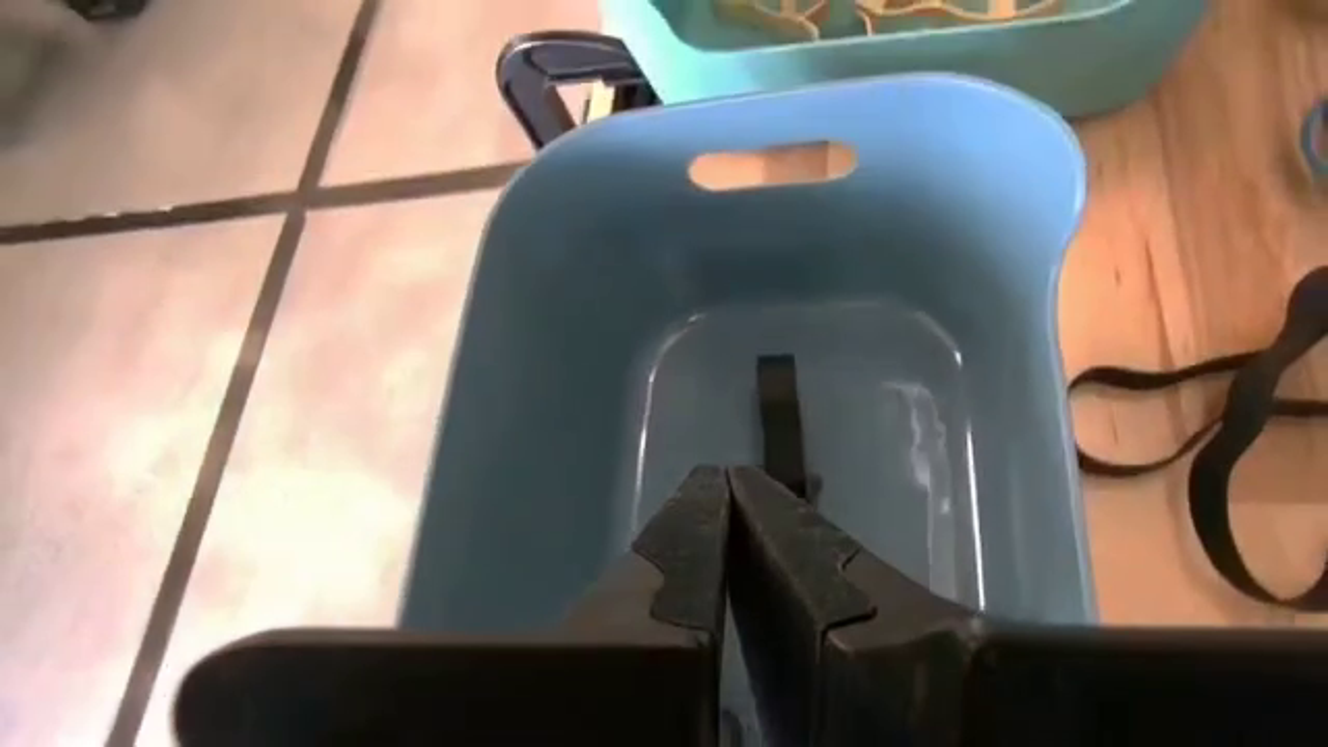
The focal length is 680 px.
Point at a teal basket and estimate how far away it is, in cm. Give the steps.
Location: (1086, 59)
Edges: (638, 58), (1173, 58)
Apparent size = 1173 − 638 = 535 px
Actual size ≈ 23.0 cm
Depth = focal length × actual size ÷ apparent size = 680 × 23.0 ÷ 535 = 29.2 cm
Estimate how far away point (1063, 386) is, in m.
0.200
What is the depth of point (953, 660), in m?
0.039
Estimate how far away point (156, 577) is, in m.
1.494
